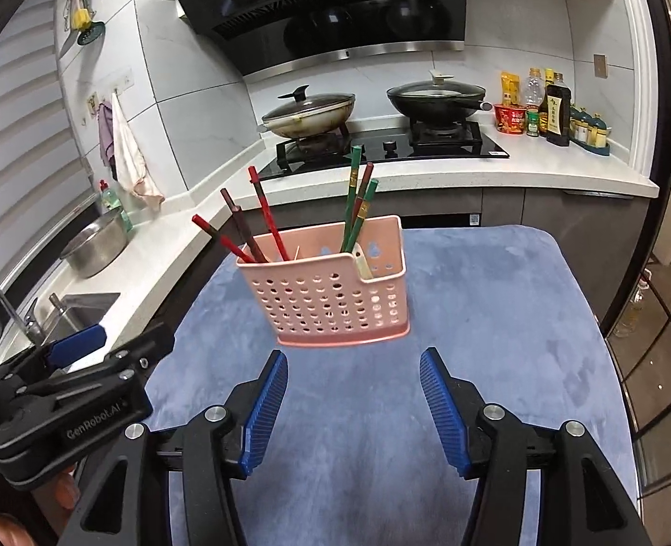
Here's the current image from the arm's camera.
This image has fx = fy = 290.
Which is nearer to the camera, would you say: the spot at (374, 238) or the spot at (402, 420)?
the spot at (402, 420)

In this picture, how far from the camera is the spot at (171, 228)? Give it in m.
about 0.722 metres

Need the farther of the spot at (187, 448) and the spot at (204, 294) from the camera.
the spot at (204, 294)

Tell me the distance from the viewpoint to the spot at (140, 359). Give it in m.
about 0.121 metres

